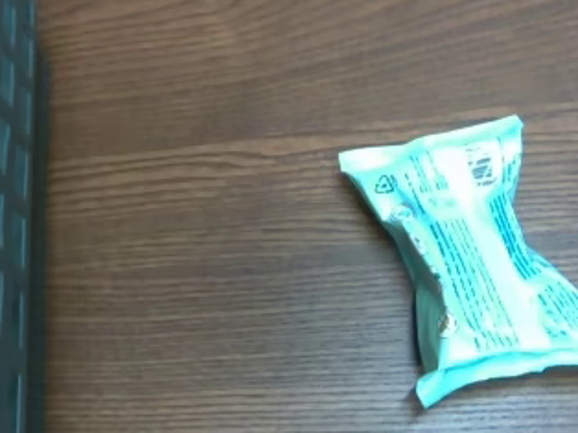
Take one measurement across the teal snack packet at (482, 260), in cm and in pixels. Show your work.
Real span ≈ 11.5 cm
Edge pixels: (440, 133), (521, 374)
Apparent span = sqrt((521 - 440)^2 + (374 - 133)^2) = 254 px
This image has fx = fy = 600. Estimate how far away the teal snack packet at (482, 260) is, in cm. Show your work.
Distance = focal length * real span / apparent span = 600 * 11.5 / 254 = 27.2 cm
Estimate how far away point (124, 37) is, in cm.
37.4
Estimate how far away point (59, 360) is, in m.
0.296
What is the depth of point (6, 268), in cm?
24.5
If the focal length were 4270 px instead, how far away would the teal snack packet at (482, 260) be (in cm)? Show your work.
Distance = focal length * real span / apparent span = 4270 * 11.5 / 254 = 193.3 cm
